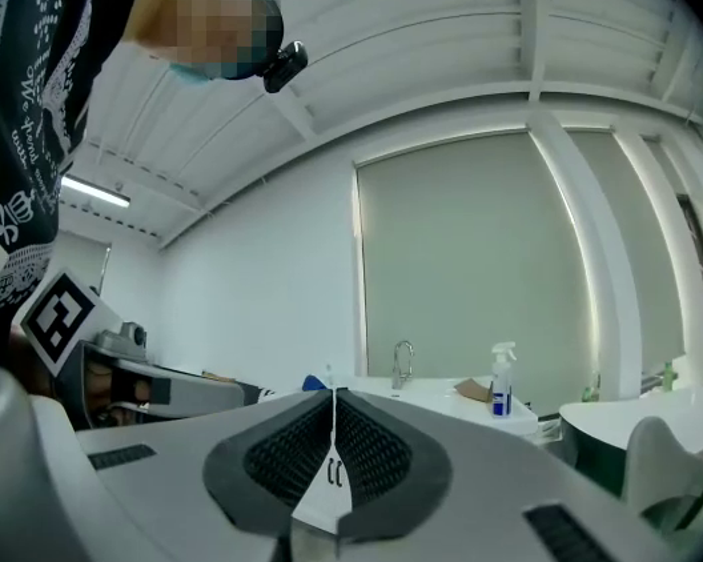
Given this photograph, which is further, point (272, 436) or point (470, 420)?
point (470, 420)

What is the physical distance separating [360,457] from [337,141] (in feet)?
7.213

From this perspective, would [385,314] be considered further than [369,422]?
Yes

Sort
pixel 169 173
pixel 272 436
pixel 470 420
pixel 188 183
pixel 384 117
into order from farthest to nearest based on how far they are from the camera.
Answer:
1. pixel 188 183
2. pixel 169 173
3. pixel 384 117
4. pixel 470 420
5. pixel 272 436

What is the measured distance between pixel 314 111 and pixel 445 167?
4.029 ft

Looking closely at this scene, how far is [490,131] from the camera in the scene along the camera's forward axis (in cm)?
129.6

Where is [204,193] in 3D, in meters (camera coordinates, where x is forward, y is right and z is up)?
(2.234, -2.019, 1.248)

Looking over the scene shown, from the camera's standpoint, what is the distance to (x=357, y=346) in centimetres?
122.4

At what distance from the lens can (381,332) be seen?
4.297ft

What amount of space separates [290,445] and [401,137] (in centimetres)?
197.8

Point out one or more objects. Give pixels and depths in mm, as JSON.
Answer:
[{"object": "cabinet", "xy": [442, 401], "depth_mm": 778}]

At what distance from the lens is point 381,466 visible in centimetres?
6.2

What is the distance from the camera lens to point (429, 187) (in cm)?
143.3

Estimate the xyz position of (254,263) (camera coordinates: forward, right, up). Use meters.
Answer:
(1.743, -0.908, 0.176)

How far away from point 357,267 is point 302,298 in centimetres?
46.2

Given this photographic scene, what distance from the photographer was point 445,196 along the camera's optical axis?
4.485 ft

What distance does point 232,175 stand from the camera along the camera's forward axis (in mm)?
2037

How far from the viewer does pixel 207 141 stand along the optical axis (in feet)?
4.987
